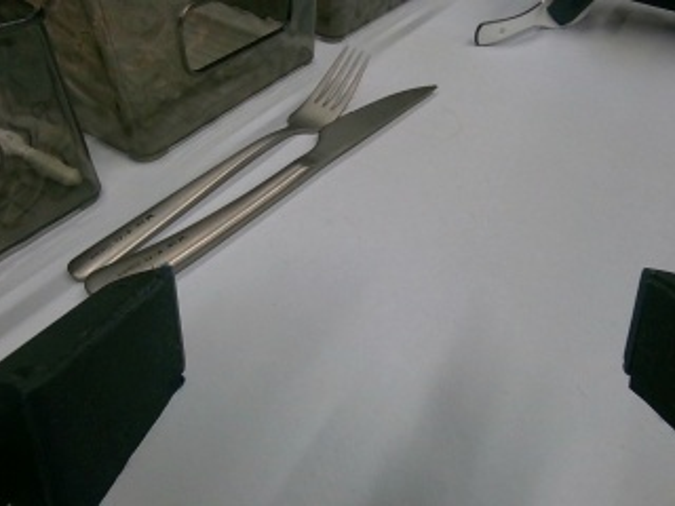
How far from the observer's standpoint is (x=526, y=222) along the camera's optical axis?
0.220 metres

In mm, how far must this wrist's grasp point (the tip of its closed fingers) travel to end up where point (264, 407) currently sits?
70

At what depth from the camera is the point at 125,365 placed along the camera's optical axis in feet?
0.230

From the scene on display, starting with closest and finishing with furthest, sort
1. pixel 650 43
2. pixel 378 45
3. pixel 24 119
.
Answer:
pixel 24 119 → pixel 378 45 → pixel 650 43

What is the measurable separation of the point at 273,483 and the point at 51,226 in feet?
0.461

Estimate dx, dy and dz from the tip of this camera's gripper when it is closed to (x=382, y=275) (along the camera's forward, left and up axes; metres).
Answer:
(0.079, -0.003, -0.002)

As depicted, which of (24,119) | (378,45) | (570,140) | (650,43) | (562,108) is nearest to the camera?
(24,119)

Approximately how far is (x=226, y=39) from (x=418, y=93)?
5.50 inches

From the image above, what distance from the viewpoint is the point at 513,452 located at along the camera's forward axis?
14.5 cm

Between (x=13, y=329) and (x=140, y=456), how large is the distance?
68 mm

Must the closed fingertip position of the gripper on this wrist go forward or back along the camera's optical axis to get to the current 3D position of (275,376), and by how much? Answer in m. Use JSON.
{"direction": "forward", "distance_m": 0.046}

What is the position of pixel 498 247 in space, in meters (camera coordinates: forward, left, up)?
(0.207, -0.074, 0.002)

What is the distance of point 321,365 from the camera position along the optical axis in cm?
16.2

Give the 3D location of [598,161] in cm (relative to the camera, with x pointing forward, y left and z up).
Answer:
(26.0, -15.3, 5.4)

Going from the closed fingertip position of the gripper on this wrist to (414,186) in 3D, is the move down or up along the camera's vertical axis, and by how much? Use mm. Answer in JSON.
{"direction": "up", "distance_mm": 41}

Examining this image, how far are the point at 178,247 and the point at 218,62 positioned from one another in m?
0.104

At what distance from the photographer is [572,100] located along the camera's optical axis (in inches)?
12.07

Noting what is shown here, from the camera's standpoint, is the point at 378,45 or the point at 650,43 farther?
the point at 650,43

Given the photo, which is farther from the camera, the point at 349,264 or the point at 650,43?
the point at 650,43

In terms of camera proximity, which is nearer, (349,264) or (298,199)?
(349,264)

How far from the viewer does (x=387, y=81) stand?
30.1 centimetres

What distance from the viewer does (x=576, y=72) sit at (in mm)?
335

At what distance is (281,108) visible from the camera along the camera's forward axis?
0.269 metres

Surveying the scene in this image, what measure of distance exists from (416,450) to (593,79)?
315 millimetres

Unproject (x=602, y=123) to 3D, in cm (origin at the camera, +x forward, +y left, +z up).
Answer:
(28.8, -17.3, 8.5)

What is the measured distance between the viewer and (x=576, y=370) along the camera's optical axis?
6.57 inches

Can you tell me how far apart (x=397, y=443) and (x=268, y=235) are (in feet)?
0.334
